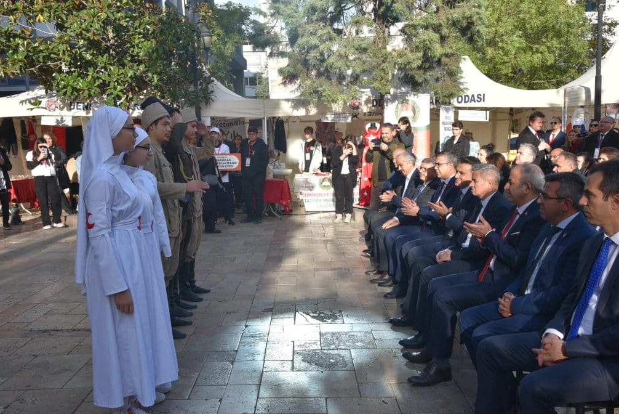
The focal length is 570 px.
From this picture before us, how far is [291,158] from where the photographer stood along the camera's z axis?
1628 cm

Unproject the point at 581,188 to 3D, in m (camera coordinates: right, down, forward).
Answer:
(1.58, -0.11, 3.29)

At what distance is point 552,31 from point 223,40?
1507cm

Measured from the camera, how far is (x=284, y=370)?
427 cm

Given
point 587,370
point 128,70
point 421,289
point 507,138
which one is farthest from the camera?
point 507,138

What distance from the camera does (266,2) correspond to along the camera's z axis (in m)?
13.3

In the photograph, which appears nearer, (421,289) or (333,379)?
(333,379)

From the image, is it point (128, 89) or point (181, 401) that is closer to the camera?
point (181, 401)

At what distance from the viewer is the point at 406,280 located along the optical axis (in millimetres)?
6075

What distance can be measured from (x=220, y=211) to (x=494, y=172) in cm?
875

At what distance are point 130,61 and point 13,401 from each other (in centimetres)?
1044

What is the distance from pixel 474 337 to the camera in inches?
136

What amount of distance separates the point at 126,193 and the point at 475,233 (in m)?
2.41

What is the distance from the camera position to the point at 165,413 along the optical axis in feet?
11.9

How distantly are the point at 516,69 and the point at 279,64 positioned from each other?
12147mm

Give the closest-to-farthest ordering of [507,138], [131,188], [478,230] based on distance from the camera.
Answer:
1. [131,188]
2. [478,230]
3. [507,138]

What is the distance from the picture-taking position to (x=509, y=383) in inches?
124

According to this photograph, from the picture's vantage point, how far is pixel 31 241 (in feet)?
34.1

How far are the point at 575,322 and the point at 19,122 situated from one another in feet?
51.7

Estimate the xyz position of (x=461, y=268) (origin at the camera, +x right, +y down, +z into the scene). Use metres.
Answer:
(1.28, 0.52, 4.77)

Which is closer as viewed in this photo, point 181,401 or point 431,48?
point 181,401

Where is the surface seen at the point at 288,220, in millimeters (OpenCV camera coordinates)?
(-462, 301, 12312)

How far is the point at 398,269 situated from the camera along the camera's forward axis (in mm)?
6157
